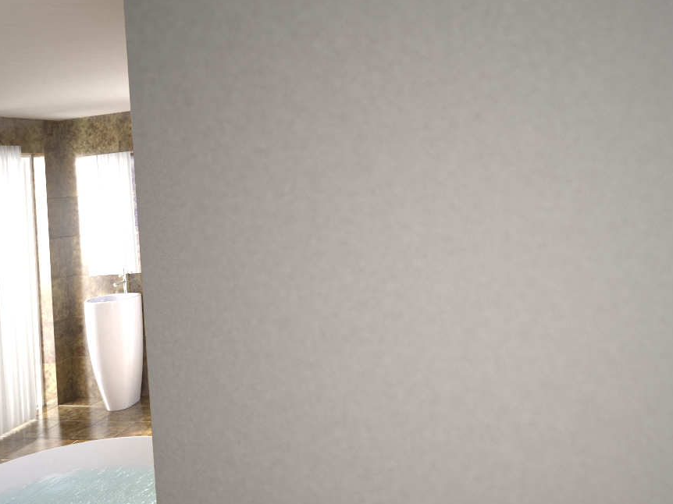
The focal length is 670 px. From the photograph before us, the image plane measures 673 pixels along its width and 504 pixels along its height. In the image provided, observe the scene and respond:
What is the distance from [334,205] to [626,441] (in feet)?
2.39

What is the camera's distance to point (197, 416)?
1.66 metres

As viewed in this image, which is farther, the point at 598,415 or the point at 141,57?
the point at 141,57

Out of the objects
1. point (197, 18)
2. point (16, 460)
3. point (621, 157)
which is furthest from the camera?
point (16, 460)

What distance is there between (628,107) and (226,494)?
1210 mm

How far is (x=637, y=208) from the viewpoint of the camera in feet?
4.30

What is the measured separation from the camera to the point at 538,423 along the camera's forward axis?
4.69 feet

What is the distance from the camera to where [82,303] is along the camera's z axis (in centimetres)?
634

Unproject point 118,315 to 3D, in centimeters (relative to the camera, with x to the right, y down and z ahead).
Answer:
(-179, 50, 578)

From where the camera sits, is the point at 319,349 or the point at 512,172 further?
the point at 319,349

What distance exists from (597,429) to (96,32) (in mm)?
2557

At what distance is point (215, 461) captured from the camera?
65.3 inches

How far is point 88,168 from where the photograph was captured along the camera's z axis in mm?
6142

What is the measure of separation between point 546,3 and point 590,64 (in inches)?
6.0

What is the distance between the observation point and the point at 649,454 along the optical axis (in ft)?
4.51

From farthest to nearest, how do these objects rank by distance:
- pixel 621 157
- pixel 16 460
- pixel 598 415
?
pixel 16 460, pixel 598 415, pixel 621 157

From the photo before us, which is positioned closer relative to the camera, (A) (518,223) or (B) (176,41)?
(A) (518,223)

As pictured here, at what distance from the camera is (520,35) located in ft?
4.34

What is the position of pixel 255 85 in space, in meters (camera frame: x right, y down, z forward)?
(-0.19, -0.38, 1.51)

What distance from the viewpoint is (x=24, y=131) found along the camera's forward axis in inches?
228

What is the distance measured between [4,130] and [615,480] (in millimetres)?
5521

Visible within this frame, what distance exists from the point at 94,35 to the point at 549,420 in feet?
8.32

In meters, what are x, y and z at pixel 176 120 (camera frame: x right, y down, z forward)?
(-0.38, -0.31, 1.58)
